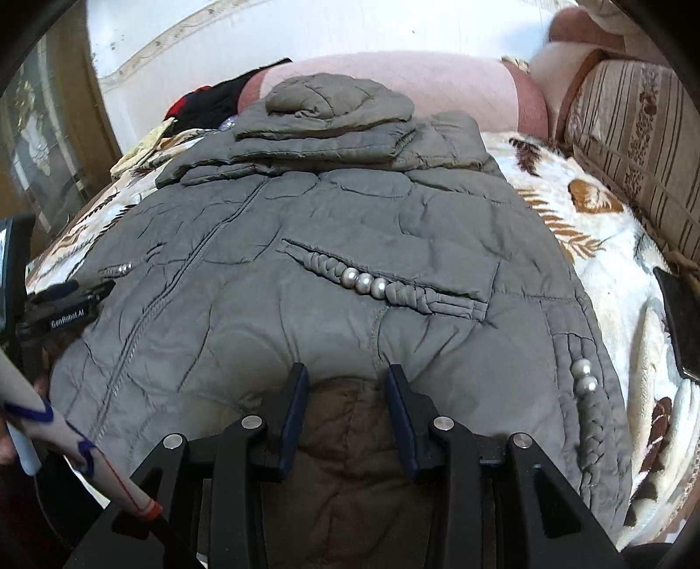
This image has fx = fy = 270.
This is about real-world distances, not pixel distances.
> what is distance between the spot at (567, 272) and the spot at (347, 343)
14.6 cm
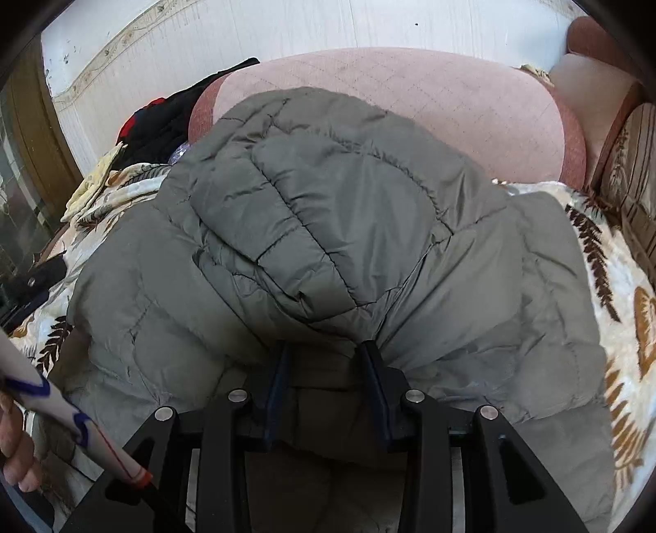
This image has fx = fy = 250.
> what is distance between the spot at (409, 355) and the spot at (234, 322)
8.4 cm
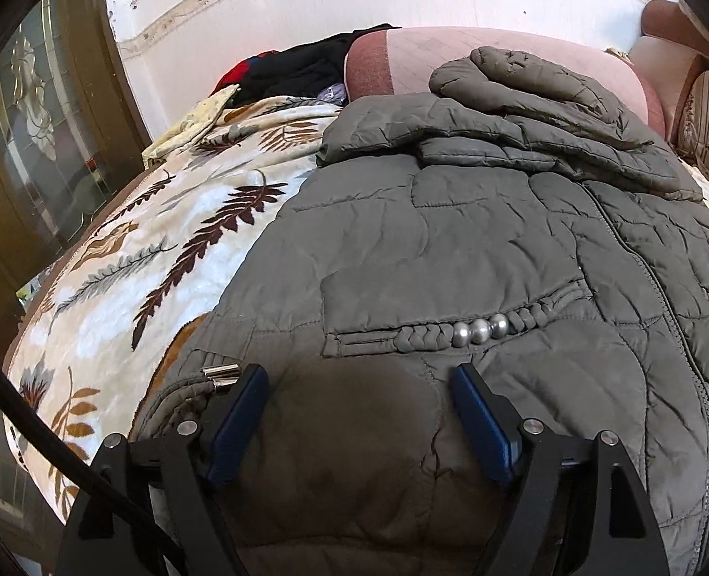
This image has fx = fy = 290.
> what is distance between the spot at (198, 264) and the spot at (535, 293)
24.0 cm
